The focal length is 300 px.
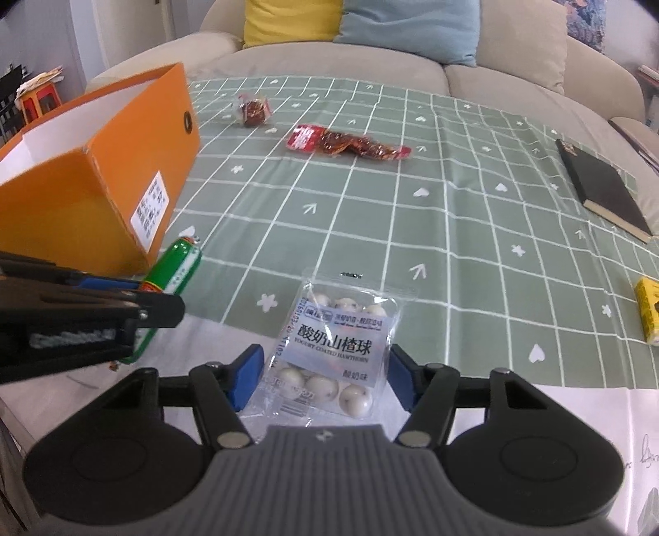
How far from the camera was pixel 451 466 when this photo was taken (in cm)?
4.7

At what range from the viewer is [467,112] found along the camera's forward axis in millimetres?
445

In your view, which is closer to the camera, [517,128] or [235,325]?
[235,325]

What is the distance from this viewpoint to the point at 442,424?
2.41 inches

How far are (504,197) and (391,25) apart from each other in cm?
76.9

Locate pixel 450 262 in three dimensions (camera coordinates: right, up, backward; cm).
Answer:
(9.6, 1.2, -22.3)

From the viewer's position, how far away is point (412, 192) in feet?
0.906

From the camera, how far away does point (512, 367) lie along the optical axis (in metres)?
0.169

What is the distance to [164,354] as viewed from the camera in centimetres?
17.7

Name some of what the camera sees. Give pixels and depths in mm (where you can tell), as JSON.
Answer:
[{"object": "beige sofa", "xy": [330, 62], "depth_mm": 591}, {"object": "green checked cloth", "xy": [371, 215], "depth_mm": 256}, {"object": "black notebook", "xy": [604, 188]}, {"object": "yellow pack", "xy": [649, 309]}, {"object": "long red packet", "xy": [346, 142], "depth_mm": 311}, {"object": "small wrapped red candy", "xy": [252, 110], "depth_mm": 358}]

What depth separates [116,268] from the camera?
20.7cm

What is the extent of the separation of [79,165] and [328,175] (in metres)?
0.224

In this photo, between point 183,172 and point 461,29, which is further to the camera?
point 461,29

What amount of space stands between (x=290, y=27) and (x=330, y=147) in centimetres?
86.6

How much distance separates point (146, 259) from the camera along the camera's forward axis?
209 millimetres

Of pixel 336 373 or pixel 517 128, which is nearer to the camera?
pixel 336 373

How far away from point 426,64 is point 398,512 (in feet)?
2.856

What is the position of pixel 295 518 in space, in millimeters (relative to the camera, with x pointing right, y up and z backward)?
(-4, -36, -36)
